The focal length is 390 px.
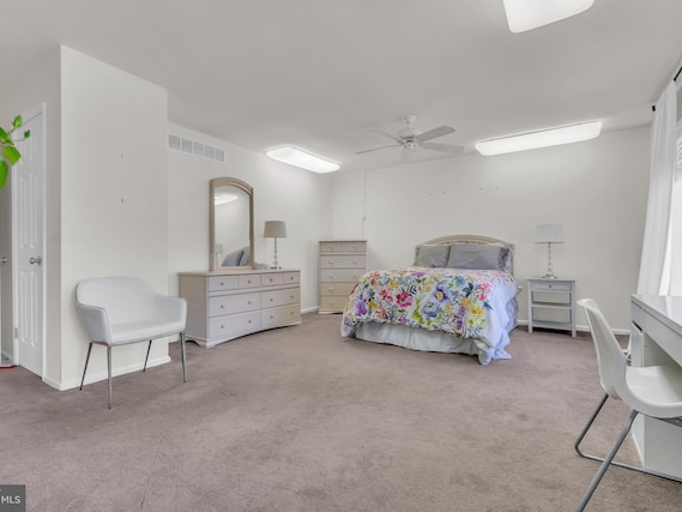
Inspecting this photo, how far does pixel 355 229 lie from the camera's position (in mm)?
7024

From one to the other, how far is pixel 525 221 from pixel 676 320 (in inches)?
172

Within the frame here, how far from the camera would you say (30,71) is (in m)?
3.10

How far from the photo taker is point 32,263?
3033 millimetres

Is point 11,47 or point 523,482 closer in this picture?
point 523,482

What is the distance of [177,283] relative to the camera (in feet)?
14.8

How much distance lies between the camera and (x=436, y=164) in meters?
6.17

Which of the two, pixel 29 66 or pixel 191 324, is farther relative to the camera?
pixel 191 324

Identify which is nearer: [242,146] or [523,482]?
[523,482]

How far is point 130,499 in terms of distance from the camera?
1.64 meters

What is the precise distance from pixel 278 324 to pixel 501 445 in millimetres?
3432

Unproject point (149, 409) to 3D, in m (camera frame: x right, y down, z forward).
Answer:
(-1.27, 1.01, 2.50)

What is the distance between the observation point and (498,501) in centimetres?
168

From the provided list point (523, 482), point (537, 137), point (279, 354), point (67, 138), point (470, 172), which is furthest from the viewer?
point (470, 172)

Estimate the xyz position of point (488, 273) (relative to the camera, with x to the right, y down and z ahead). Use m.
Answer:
(1.65, 0.20, 4.41)

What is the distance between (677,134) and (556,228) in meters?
1.69

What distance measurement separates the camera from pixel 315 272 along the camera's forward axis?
6.83 metres

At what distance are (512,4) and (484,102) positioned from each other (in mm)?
1754

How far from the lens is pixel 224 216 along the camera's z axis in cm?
500

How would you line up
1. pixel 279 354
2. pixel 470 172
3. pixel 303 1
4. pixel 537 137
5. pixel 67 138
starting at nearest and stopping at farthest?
1. pixel 303 1
2. pixel 67 138
3. pixel 279 354
4. pixel 537 137
5. pixel 470 172

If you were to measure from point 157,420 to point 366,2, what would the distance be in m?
2.89

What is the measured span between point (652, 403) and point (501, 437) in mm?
953

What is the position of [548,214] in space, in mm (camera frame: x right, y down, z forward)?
(2784, -565, 5315)
